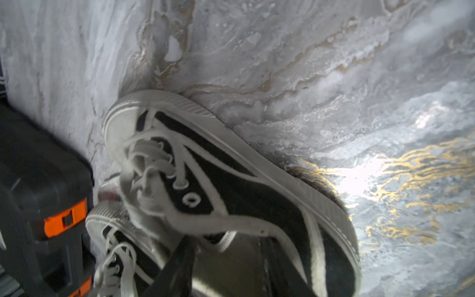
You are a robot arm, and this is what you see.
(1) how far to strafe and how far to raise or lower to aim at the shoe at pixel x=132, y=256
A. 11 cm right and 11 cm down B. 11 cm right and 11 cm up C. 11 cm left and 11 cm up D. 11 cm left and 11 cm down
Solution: D
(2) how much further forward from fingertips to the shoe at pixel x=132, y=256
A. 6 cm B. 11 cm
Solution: A
